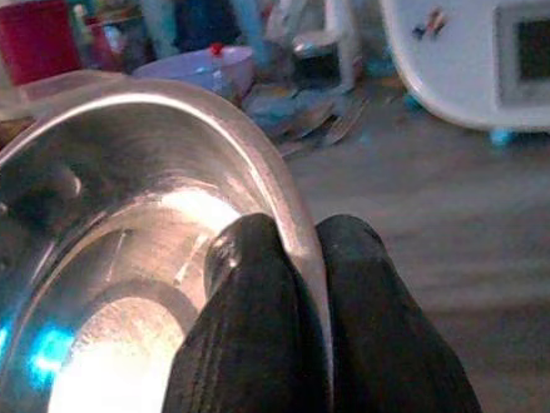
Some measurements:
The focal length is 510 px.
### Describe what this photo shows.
A large, shiny metal bowl fills the left side of the view, with two dark gripper fingers at its rim. Behind it are a grey floor, a purple basin, something red and a white object with rounded corners.

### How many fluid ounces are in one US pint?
16 US fluid ounces

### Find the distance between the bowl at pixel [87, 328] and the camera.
The bowl at pixel [87, 328] sits 15.4 cm from the camera.

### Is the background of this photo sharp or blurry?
Blurry

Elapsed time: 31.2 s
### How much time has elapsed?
31.2 seconds

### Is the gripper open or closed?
Nearly closed, with the rim between its fingers

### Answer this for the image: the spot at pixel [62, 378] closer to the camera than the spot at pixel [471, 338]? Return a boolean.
true

